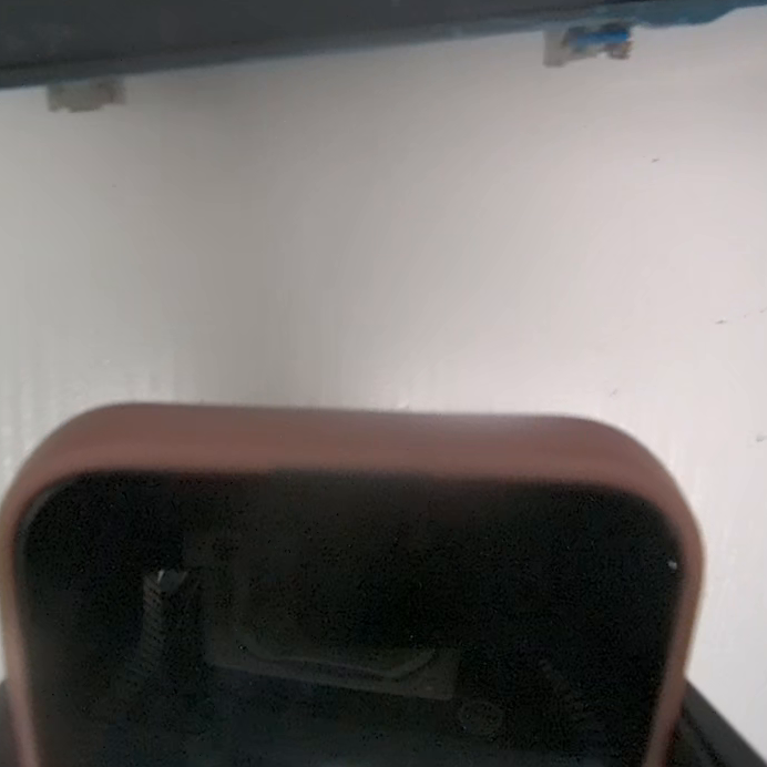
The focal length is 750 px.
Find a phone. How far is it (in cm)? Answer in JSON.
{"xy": [349, 629], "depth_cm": 7.9}
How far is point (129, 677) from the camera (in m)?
0.081
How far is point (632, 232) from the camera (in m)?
0.185
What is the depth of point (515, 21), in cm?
12.6
